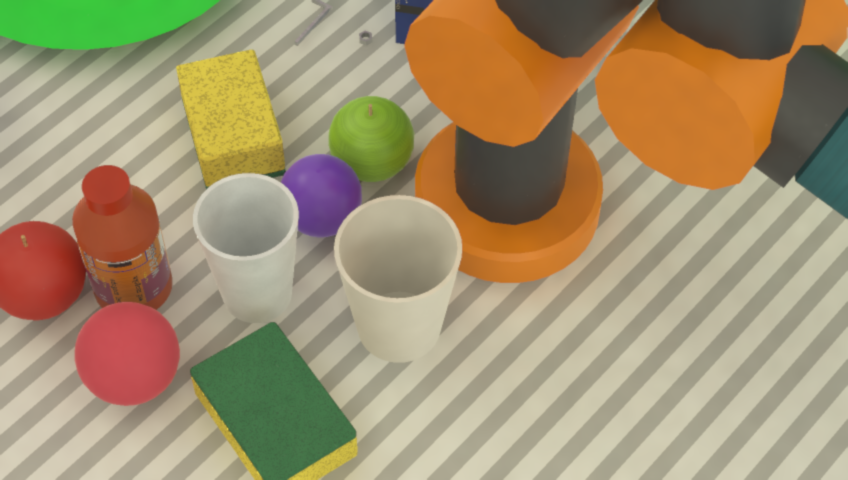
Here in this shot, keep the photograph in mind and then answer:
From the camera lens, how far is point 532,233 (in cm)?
108.6

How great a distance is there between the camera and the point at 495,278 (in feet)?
3.601

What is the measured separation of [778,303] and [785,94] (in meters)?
0.279

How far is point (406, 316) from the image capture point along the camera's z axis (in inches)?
39.50

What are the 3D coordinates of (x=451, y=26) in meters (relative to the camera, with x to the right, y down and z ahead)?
(0.016, -0.123, 0.926)

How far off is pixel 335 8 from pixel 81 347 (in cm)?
36.7

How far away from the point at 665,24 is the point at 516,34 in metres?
0.099

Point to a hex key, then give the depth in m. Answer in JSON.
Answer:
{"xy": [315, 21], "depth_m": 1.230}

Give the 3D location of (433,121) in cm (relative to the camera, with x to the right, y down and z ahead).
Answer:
(0.7, -8.7, 118.2)

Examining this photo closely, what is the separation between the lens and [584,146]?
3.698 ft

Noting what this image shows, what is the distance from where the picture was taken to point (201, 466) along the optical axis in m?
1.028

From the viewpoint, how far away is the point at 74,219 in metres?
1.029

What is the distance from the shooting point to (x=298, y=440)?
1.003 meters

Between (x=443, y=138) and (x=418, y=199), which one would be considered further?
(x=443, y=138)

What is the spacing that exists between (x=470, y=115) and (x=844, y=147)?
0.768 feet

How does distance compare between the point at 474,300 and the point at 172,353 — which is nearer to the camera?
the point at 172,353

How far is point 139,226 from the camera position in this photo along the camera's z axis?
3.350 ft

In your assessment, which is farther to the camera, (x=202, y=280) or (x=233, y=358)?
(x=202, y=280)
